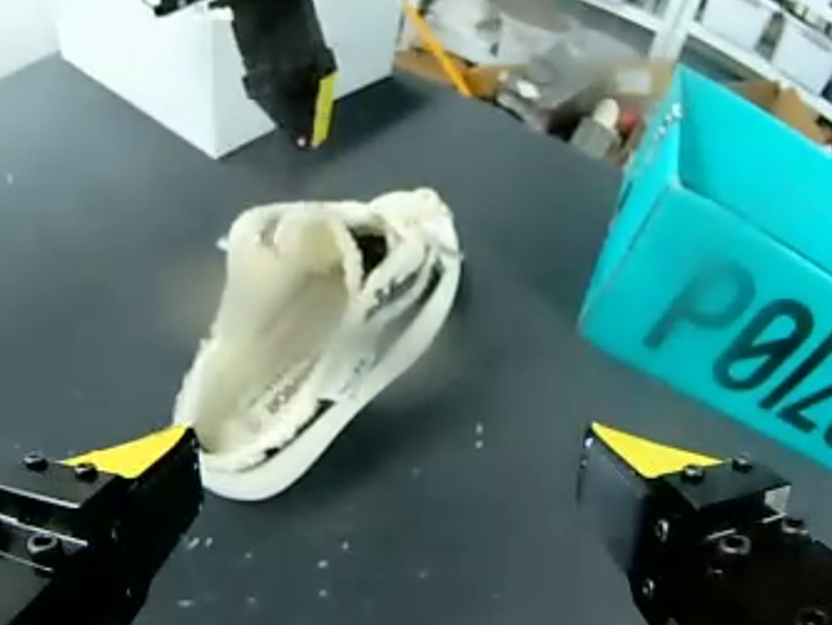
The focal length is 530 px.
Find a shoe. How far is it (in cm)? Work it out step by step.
Pixel: (369, 314)
Edge pixels: (225, 246), (375, 396)
Apparent size = √((375 - 225)² + (396 - 246)²) = 212 px
Real size ≈ 11.9 cm
Distance = focal length · real size / apparent size = 530 · 11.9 / 212 = 29.8 cm
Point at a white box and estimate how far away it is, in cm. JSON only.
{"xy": [805, 53], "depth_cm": 149.0}
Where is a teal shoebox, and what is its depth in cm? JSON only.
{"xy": [768, 282], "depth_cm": 28.6}
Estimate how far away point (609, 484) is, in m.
0.095
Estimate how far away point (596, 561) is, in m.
0.268
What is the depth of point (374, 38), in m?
0.597
